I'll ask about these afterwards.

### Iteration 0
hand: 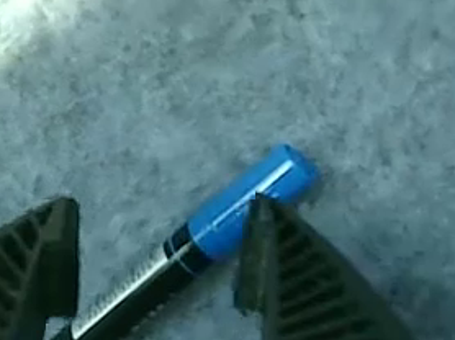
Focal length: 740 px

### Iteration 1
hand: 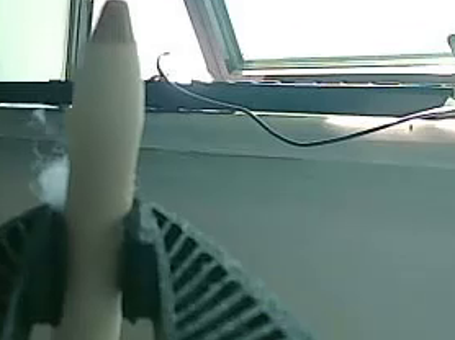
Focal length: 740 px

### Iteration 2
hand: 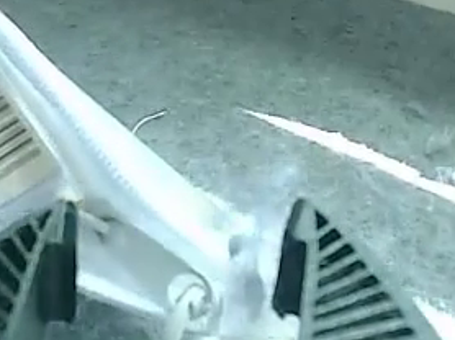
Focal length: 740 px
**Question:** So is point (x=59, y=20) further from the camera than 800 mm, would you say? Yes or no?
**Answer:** No.

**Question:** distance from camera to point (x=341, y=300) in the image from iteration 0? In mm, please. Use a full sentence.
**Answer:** Point (x=341, y=300) in the image from iteration 0 appears at a camera distance of 105 mm.

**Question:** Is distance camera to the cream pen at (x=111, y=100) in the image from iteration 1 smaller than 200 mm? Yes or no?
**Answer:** Yes.

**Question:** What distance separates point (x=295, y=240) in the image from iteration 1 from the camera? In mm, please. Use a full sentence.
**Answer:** From the lens, point (x=295, y=240) in the image from iteration 1 is about 562 mm away.

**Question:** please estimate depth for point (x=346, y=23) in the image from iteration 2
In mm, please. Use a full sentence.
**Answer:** Judging by eye, point (x=346, y=23) in the image from iteration 2 is 490 mm from the camera.

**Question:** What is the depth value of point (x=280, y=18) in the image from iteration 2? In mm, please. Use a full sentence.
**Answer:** The picture puts point (x=280, y=18) in the image from iteration 2 at a depth of 491 mm.

